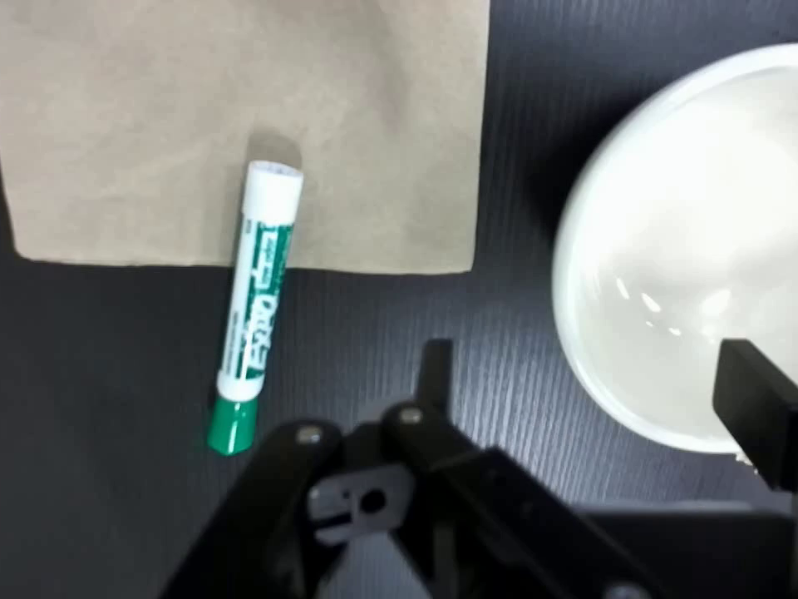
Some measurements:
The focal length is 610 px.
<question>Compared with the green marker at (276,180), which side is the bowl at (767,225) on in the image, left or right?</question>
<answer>Right</answer>
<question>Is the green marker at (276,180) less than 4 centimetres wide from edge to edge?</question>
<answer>Yes</answer>
